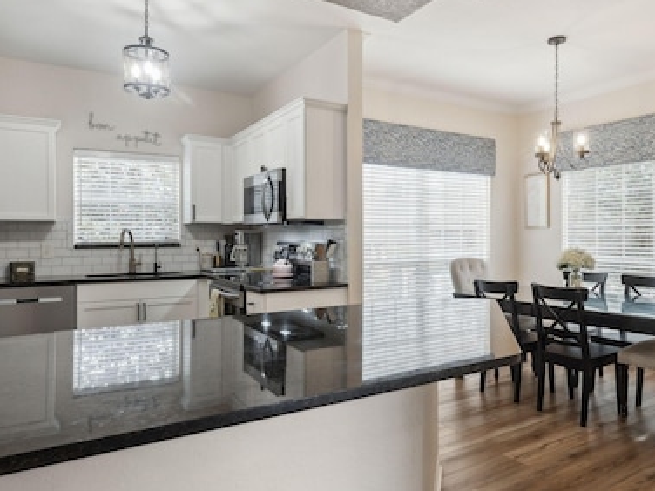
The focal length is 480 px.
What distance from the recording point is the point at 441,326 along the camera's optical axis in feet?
5.50

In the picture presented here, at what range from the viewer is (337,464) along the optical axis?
1317 millimetres

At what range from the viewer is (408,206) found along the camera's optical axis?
495cm

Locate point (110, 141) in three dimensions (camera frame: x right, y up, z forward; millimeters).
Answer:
(-1957, 948, 4504)

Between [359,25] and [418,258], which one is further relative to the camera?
[418,258]

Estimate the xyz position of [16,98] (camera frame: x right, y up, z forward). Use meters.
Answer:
(-2.56, 1.22, 4.15)

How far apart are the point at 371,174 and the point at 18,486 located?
4120 millimetres

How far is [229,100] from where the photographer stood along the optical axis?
16.4ft

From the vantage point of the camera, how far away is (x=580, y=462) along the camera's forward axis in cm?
248

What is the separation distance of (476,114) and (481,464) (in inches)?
158

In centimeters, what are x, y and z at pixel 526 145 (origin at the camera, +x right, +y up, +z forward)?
(239, 119, 550)

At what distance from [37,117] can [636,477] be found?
495 centimetres

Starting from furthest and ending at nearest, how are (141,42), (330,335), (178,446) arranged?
(141,42) > (330,335) > (178,446)

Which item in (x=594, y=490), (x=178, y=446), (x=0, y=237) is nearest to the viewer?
(x=178, y=446)

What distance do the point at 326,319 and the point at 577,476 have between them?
1630 mm

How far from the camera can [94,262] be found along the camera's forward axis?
4484 millimetres

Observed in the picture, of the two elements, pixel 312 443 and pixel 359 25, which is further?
pixel 359 25

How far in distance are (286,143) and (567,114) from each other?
10.6 feet

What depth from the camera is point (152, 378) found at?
1.12 m

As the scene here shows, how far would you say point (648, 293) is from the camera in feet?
14.0

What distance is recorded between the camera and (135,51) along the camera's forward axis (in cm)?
271

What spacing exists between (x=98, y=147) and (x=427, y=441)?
405 cm

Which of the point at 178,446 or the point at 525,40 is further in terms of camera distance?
the point at 525,40
